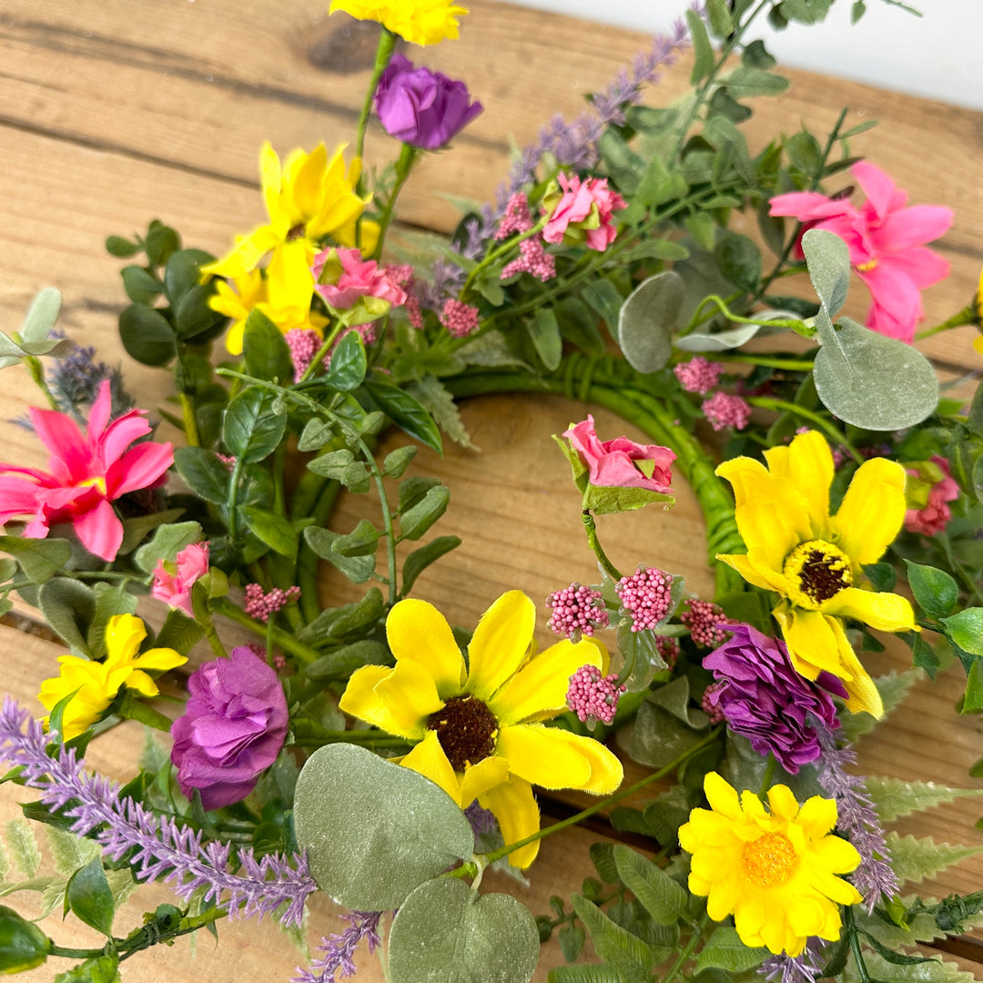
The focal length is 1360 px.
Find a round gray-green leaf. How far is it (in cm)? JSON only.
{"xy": [375, 826], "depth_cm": 31.5}
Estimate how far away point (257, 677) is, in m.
0.343
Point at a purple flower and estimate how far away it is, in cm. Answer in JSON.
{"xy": [228, 728], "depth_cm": 34.0}
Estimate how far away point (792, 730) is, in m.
0.345
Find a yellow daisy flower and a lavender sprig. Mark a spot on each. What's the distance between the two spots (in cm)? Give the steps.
Yellow daisy flower: at (819, 552), depth ≈ 36.5 cm
Lavender sprig: at (858, 822), depth ≈ 35.2 cm
Offset across the image ≈ 6.9 cm
Depth offset = 36.5 - 35.2 = 1.3 cm
Straight-line distance = √(offset across the image² + depth offset²) = √(6.9² + 1.3²) = 7.0 cm
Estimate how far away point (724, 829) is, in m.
0.330
